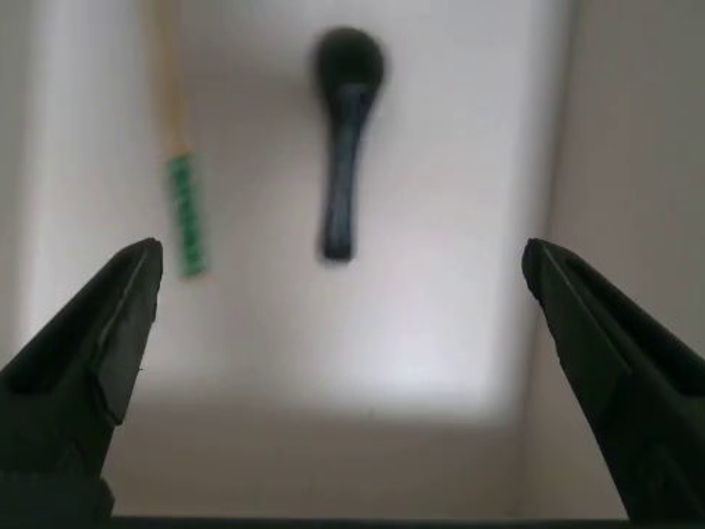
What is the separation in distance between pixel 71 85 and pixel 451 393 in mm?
314

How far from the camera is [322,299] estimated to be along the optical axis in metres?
0.316

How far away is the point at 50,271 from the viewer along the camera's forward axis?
289 mm

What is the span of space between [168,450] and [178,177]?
0.183 meters

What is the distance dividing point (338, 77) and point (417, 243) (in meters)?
0.116

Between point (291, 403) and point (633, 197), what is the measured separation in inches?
9.13

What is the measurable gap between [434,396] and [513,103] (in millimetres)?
197

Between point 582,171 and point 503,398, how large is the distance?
0.156m

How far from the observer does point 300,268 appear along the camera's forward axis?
12.38 inches

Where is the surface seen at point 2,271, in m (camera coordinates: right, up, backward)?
(-0.208, -0.004, -0.263)

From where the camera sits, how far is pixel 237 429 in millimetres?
315

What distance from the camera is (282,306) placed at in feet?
1.030

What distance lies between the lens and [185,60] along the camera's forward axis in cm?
28.8

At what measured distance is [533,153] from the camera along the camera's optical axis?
1.036 feet

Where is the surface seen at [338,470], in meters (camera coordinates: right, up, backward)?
(-0.010, -0.141, -0.324)

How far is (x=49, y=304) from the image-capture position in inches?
11.40

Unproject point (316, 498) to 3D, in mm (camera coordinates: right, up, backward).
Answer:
(-25, -160, -323)

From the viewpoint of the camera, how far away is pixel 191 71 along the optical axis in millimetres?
290
